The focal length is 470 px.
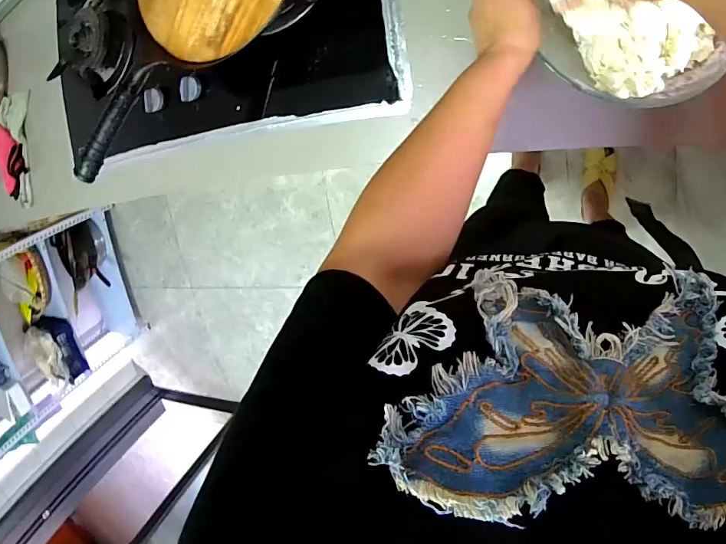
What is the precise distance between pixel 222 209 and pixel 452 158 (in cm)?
156.3

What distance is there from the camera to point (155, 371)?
2.32 meters

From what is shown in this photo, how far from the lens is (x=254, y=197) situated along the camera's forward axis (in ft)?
5.61

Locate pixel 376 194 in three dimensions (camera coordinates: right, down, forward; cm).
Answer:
(0.9, -5.8, 35.3)

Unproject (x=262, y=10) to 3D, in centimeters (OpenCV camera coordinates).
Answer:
(-12.9, -28.7, 46.6)

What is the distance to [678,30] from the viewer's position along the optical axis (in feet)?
1.09

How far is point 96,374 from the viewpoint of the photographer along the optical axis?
186.1 cm

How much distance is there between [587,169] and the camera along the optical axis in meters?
1.19

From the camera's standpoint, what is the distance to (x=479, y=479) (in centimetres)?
16.9

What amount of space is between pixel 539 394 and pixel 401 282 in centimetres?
16.3

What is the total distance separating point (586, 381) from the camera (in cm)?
18.8

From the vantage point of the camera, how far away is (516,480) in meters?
0.17

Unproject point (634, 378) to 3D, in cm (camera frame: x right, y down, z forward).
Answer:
(12.3, 5.2, 18.9)

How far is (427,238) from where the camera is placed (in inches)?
14.11
